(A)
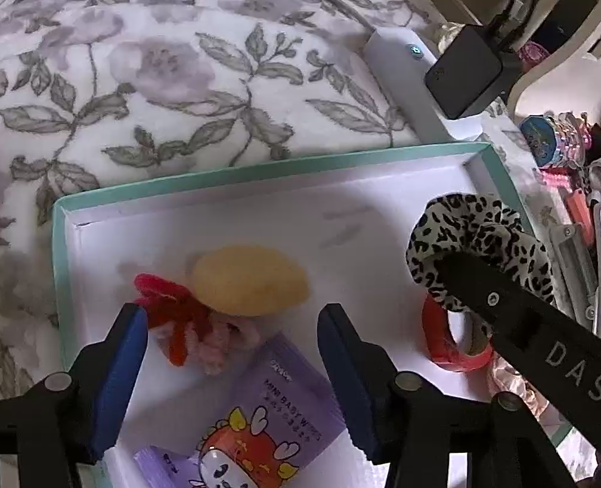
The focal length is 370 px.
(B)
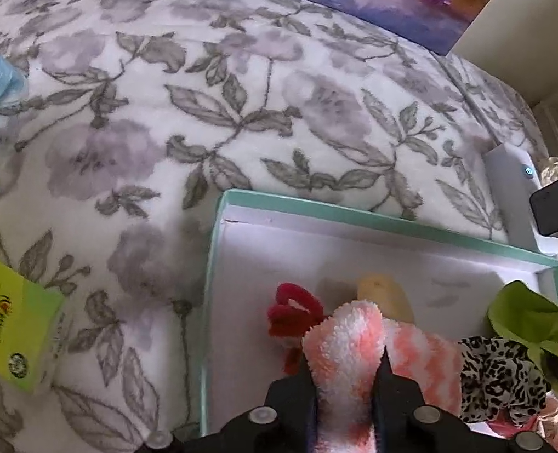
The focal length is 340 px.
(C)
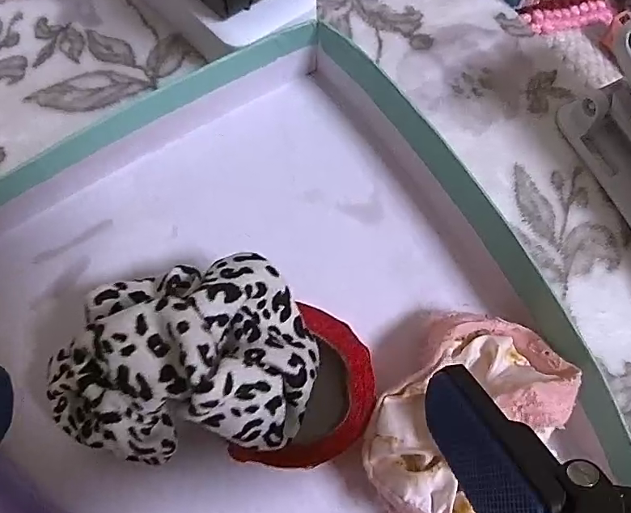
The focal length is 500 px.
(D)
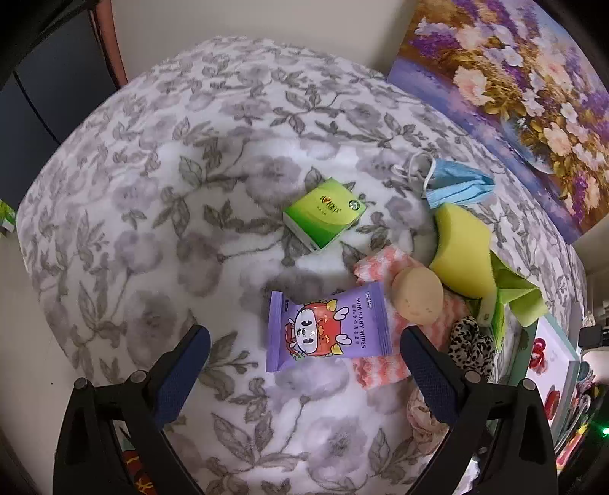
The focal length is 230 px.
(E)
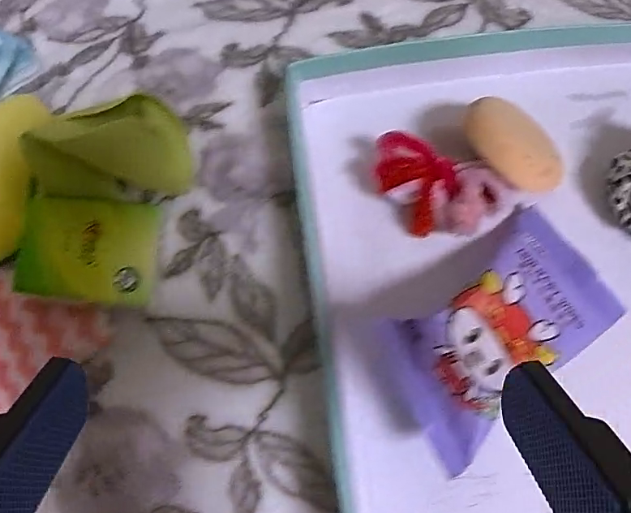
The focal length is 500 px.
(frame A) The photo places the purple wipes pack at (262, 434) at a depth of 14.1 cm.
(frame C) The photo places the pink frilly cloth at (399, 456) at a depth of 13.9 cm.
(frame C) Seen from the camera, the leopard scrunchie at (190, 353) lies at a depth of 11.5 cm.
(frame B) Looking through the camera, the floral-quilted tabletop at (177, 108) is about 20.5 cm away.
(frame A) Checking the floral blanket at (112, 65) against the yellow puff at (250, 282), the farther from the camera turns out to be the floral blanket.
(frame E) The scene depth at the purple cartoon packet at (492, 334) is 16.3 cm.
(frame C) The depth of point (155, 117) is 17.6 cm.
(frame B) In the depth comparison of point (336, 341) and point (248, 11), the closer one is point (336, 341).
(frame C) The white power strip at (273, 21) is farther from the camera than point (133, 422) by 6.6 cm.
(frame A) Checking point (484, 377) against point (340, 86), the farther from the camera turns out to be point (340, 86).
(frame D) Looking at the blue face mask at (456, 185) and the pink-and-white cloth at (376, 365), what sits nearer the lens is the pink-and-white cloth.
